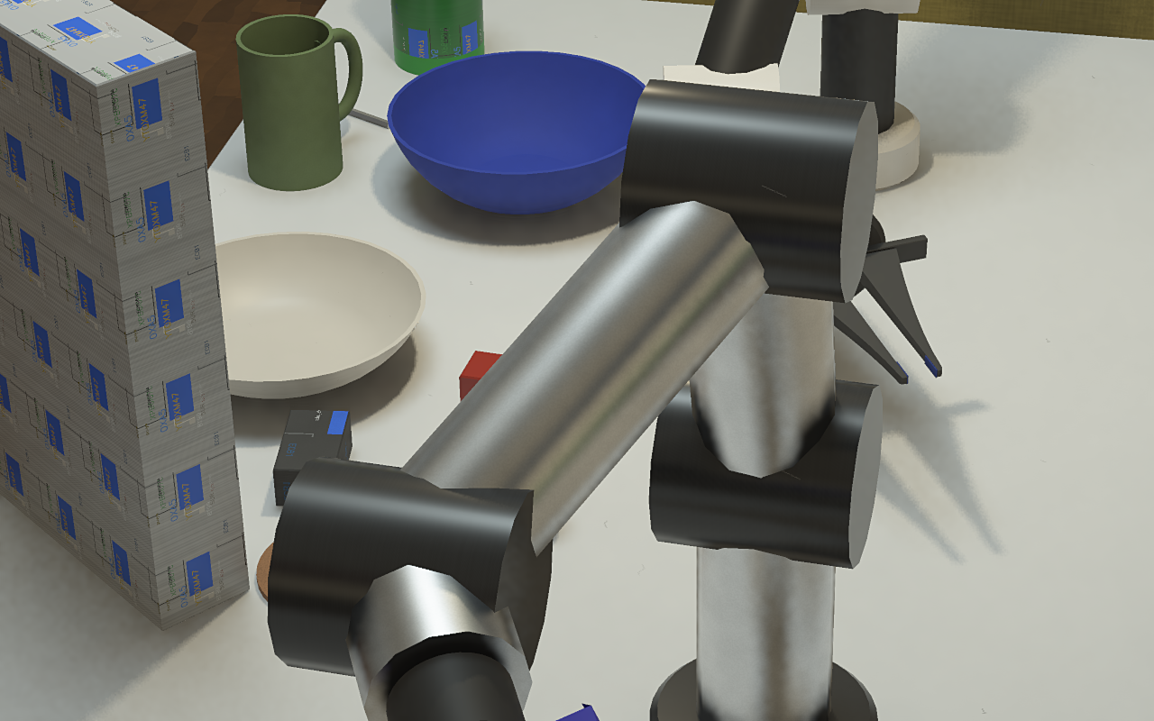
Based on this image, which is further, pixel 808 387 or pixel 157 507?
pixel 157 507

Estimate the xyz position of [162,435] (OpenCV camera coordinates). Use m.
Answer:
(-0.216, 0.039, 1.511)

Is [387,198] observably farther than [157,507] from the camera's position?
Yes

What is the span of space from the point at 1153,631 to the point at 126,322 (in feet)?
1.864

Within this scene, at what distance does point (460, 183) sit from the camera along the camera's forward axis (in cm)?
190.0

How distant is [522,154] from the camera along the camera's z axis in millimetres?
2017

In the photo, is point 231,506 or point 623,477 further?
point 623,477

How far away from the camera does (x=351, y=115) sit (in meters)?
2.080

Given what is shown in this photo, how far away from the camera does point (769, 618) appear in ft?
4.513

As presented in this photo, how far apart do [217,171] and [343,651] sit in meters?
0.904

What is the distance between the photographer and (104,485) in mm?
1559

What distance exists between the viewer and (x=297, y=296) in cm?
184.8

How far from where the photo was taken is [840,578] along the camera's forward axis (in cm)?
159.7

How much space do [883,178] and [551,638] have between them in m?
0.536

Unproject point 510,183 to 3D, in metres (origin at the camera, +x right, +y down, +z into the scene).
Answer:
(-0.043, -0.115, 1.887)

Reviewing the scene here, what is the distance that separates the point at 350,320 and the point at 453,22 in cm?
36.1

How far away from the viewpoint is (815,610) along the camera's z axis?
1384 millimetres
